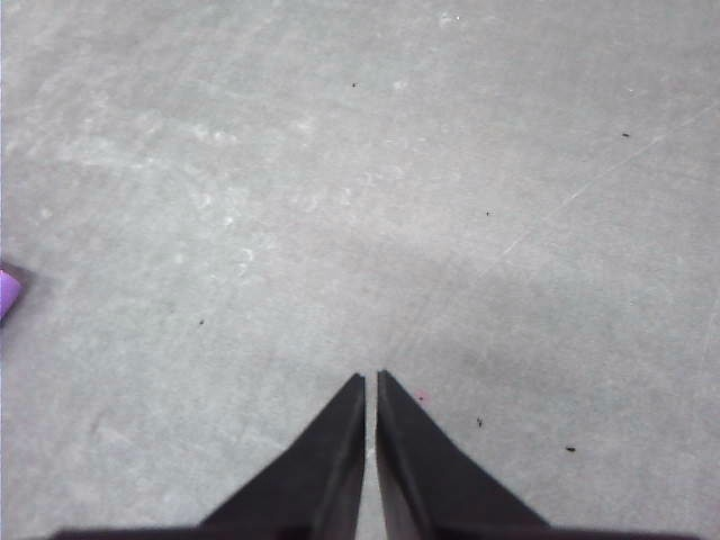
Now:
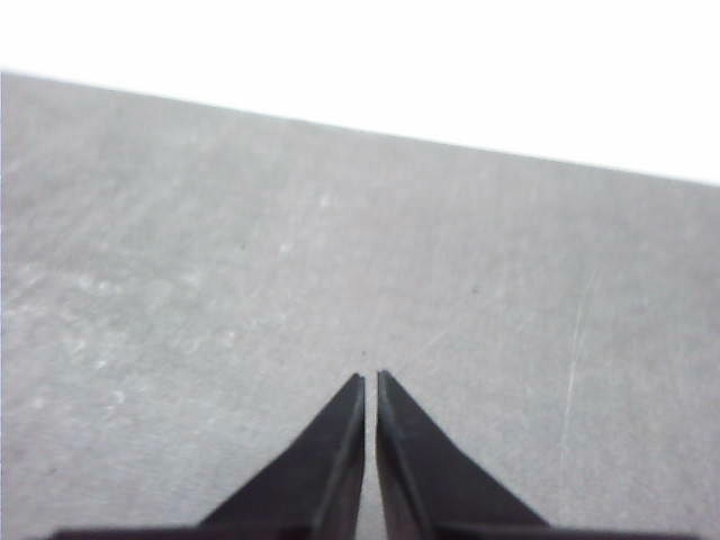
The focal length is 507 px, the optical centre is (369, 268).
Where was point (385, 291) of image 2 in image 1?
[515, 137]
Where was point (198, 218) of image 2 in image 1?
[304, 49]
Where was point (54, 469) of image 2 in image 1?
[201, 321]
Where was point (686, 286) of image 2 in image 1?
out of view
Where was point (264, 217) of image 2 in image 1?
[376, 44]
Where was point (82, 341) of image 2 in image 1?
[208, 196]
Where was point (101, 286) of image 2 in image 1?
[217, 135]
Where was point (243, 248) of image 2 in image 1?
[354, 85]
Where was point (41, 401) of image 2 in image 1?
[180, 256]
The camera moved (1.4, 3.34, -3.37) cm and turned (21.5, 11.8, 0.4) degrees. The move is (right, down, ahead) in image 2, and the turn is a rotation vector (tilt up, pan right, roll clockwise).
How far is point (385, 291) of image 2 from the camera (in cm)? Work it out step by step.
Match in image 1: (515, 137)
Lens distortion: small
Without the rotation = (515, 137) rotated by (-21.5, -11.8, -0.4) degrees = (403, 332)
Disparity in y = 332 - 291 = 41 px
Pixels from centre = 332 - 268 = 64 px
Depth = (focal length * move down - pixels from centre * move ahead) / disparity = (507 * 3.34 - 64 * (-3.37)) / 41 = (1693.38 - (-215.68)) / 41 = 1909.06 / 41 = 46.6 cm
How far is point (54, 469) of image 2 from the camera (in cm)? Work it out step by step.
Match in image 1: (201, 321)
Lens distortion: small
Without the rotation = (201, 321) rotated by (-21.5, -11.8, -0.4) degrees = (43, 552)
Disparity in y = 552 - 469 = 83 px
Pixels from centre = 552 - 268 = 284 px
Depth = (focal length * move down - pixels from centre * move ahead) / disparity = (507 * 3.34 - 284 * (-3.37)) / 83 = (1693.38 - (-957.08)) / 83 = 2650.46 / 83 = 31.9 cm
